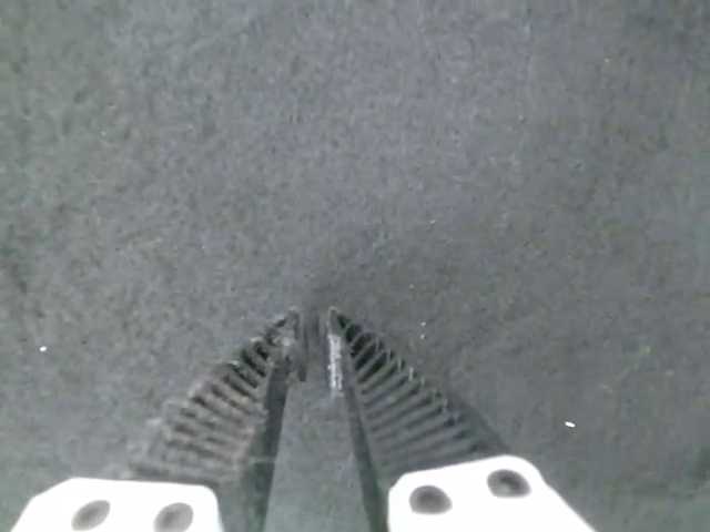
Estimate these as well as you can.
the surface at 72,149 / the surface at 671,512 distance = 19.0cm
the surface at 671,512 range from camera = 14.7cm
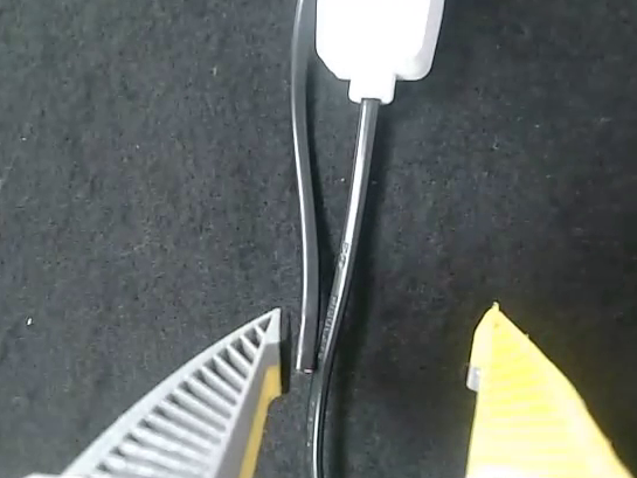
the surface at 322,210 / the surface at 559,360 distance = 7.0cm
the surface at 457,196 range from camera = 13.4cm
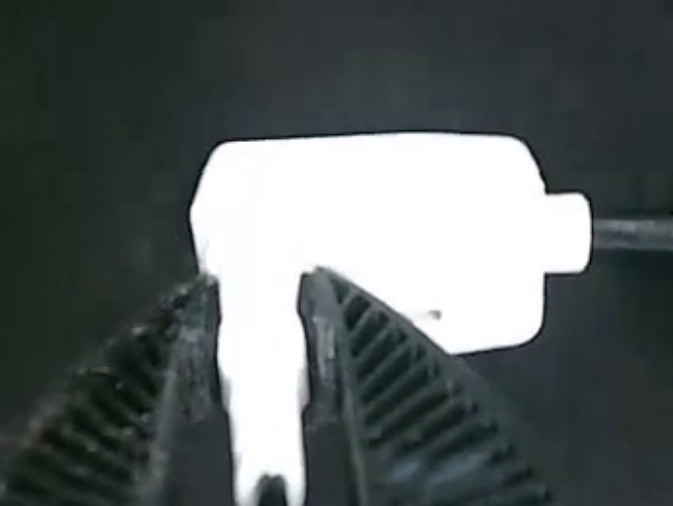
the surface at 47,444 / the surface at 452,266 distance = 6.2cm
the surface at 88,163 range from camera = 12.9cm
